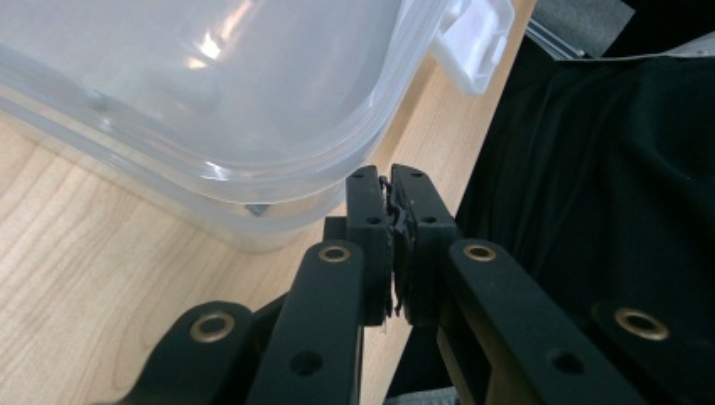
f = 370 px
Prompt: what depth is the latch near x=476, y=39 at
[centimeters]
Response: It's 20.7 cm away.

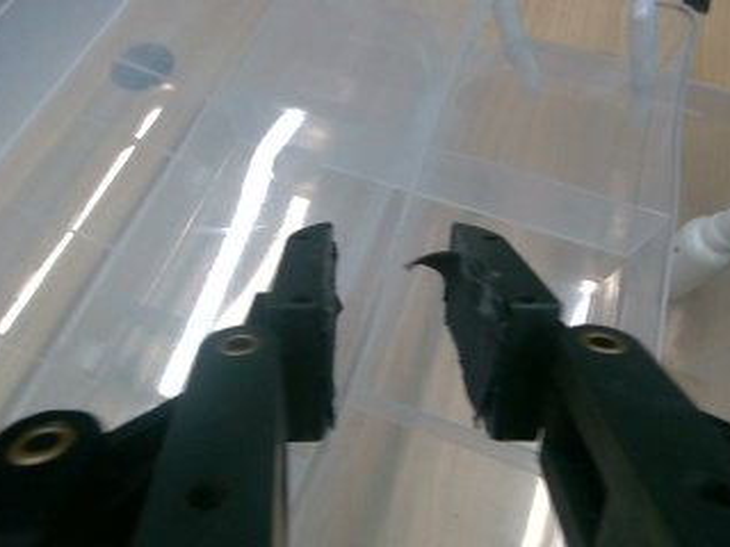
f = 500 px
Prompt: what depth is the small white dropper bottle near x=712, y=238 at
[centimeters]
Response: It's 24.7 cm away.

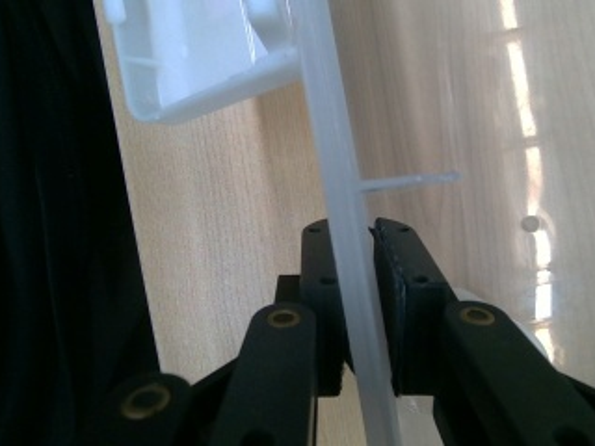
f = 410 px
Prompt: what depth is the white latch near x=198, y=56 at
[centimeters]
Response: It's 9.4 cm away.

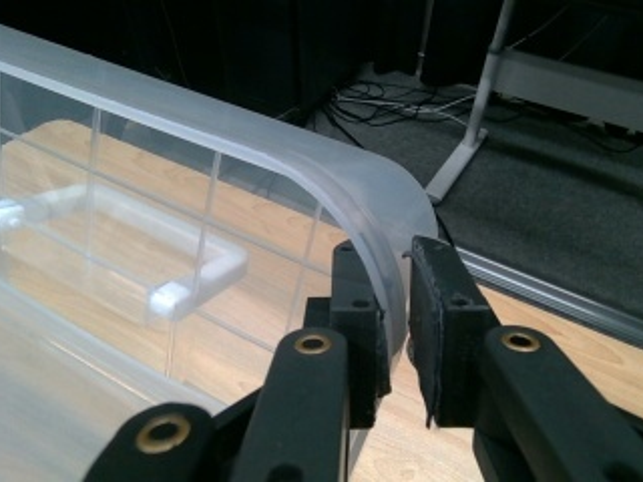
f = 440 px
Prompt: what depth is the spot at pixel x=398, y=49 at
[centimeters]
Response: It's 200.2 cm away.

